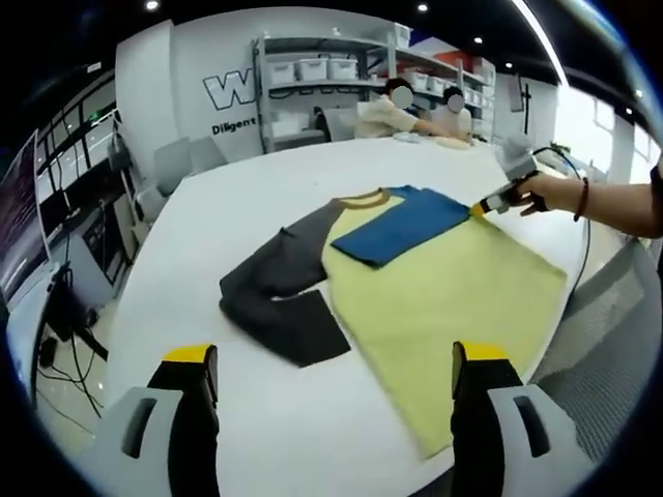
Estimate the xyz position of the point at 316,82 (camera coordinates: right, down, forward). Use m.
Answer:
(-0.197, -1.629, 1.700)

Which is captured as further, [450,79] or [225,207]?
[450,79]

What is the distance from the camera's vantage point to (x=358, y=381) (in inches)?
6.69

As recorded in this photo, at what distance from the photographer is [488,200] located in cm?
32.4

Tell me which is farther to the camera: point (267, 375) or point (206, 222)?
point (206, 222)

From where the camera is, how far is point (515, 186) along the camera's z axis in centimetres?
27.1

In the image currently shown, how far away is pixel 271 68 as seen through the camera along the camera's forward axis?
1.51 m

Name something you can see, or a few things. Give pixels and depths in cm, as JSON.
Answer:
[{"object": "white table", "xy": [260, 414], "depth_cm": 14.3}, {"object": "yellow shirt", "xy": [445, 300], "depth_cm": 23.3}, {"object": "brown collar", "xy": [363, 200], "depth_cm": 45.1}]

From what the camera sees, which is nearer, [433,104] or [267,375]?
[267,375]

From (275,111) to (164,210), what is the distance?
1.99m

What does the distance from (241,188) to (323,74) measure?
6.363 ft

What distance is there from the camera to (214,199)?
0.55 metres

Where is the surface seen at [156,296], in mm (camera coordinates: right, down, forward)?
(-284, 76, 256)

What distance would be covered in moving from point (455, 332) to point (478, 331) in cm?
3.0

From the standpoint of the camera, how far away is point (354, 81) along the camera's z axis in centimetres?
182.8

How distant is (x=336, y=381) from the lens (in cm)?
17.1

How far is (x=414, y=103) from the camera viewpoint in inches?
113.67

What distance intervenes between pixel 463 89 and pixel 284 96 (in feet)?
9.55
